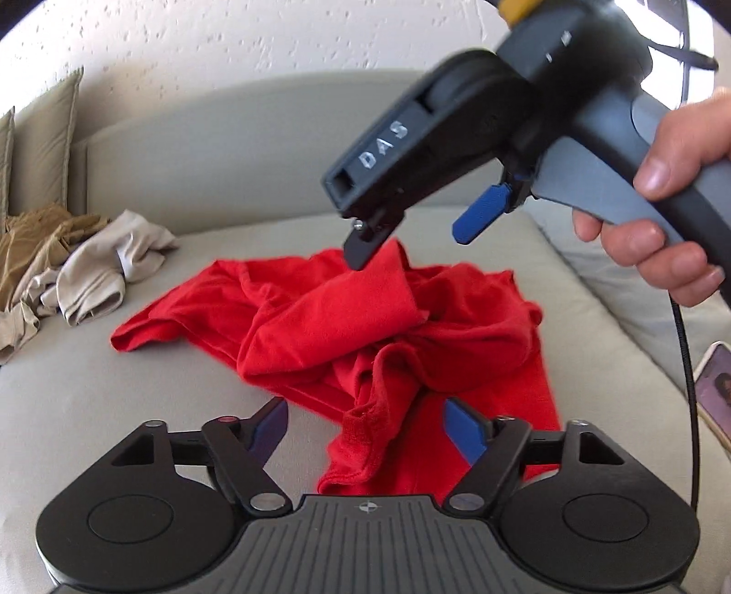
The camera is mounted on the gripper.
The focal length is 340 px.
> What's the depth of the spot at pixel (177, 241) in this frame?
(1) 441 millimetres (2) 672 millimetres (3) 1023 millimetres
1
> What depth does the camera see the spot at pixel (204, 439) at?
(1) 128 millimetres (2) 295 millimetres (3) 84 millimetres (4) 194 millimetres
3
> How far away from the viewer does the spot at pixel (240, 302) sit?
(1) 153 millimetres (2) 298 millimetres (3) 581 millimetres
2
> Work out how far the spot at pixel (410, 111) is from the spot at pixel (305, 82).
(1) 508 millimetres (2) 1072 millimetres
1
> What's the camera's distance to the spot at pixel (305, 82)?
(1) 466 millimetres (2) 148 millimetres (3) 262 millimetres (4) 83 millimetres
1
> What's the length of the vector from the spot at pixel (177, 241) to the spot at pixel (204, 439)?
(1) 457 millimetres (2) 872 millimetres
1
